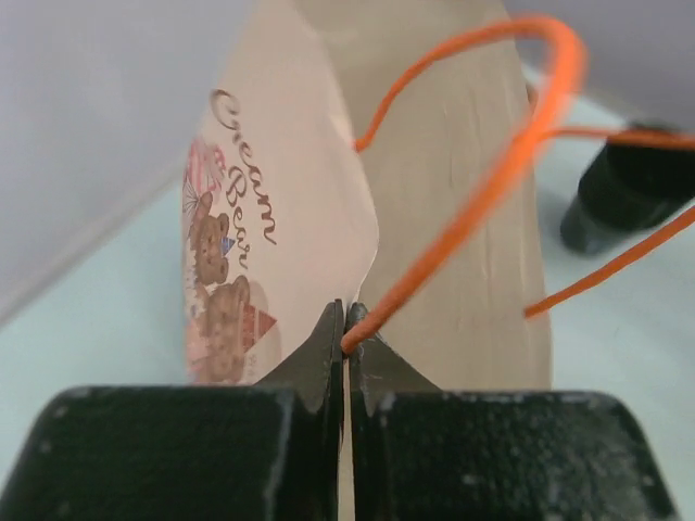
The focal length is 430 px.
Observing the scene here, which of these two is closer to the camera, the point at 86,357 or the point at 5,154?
the point at 5,154

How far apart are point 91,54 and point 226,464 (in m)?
0.52

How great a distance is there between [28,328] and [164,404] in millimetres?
607

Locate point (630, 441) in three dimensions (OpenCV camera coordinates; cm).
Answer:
(2.1, 1.3, 3.1)

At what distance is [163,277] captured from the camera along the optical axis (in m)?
0.52

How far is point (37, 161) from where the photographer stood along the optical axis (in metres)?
0.45

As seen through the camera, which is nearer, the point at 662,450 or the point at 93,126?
the point at 662,450

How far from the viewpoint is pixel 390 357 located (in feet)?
0.31

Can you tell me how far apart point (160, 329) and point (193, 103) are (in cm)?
29.4

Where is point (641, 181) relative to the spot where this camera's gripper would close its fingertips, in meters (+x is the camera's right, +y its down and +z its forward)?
(0.292, -0.100, 0.271)

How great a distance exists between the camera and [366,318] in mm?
122

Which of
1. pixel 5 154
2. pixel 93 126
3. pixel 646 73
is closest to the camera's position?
pixel 5 154

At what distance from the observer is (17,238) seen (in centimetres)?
48.6

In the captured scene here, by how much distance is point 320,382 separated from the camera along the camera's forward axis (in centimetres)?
8.0

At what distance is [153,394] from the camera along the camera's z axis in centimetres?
3.4

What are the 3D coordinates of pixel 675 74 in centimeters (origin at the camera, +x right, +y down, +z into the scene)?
(43.4, -25.3, 56.2)

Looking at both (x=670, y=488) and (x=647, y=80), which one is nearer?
(x=670, y=488)

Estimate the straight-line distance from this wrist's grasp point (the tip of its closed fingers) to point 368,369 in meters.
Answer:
0.06

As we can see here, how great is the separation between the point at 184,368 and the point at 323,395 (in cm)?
45.2

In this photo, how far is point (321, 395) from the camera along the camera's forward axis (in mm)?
72

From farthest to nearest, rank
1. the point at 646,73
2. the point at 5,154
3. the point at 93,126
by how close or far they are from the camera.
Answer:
the point at 646,73
the point at 93,126
the point at 5,154

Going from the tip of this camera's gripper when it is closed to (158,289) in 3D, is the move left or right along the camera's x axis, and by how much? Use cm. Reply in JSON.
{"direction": "left", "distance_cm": 23.4}

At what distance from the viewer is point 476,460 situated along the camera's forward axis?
3.0cm

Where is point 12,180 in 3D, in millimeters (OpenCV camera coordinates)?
(-357, -88, 443)

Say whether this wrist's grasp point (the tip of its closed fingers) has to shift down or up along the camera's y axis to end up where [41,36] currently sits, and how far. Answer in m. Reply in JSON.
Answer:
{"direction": "up", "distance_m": 0.226}

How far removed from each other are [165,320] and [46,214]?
188 millimetres

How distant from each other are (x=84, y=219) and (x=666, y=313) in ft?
2.31
